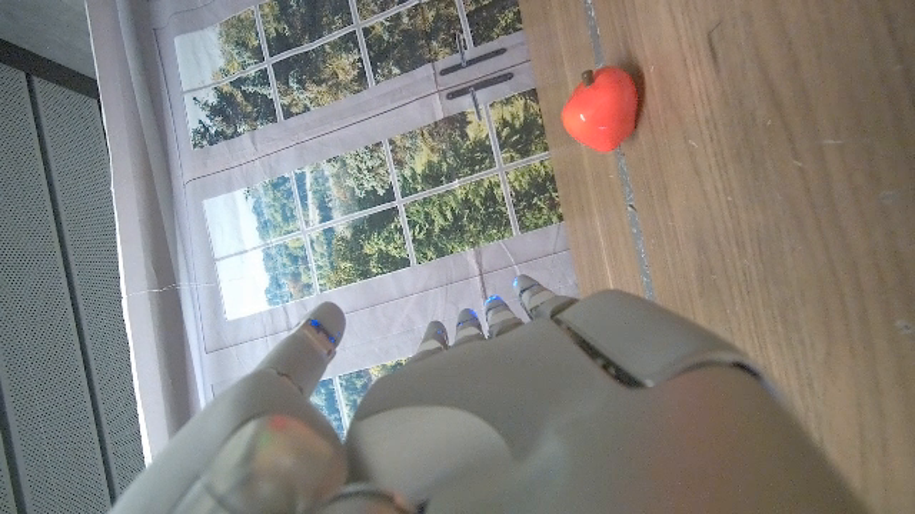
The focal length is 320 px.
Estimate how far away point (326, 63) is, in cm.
62.8
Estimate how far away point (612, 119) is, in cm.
25.9
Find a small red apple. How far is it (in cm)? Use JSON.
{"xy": [598, 112], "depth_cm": 25.9}
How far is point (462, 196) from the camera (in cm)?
59.0
